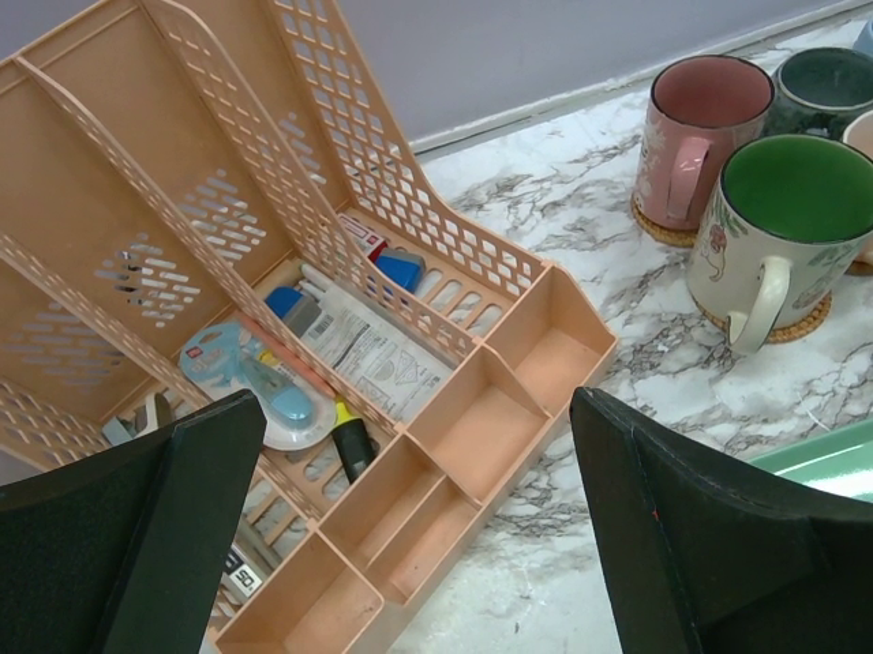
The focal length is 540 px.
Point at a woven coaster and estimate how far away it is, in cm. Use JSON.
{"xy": [810, 323], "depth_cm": 42.1}
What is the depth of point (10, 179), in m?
0.330
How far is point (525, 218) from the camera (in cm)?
53.3
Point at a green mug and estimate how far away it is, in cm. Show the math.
Pixel: (759, 265)
Endpoints: (713, 190), (835, 278)
Size in the image = √((835 - 713)² + (278 - 190)²) = 150 px
True size ≈ 10.1 cm
Depth = focal length · true size / size in the image = 540 · 10.1 / 150 = 36.4 cm
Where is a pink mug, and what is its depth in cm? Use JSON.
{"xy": [711, 101], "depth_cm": 42.8}
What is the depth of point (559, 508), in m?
0.389
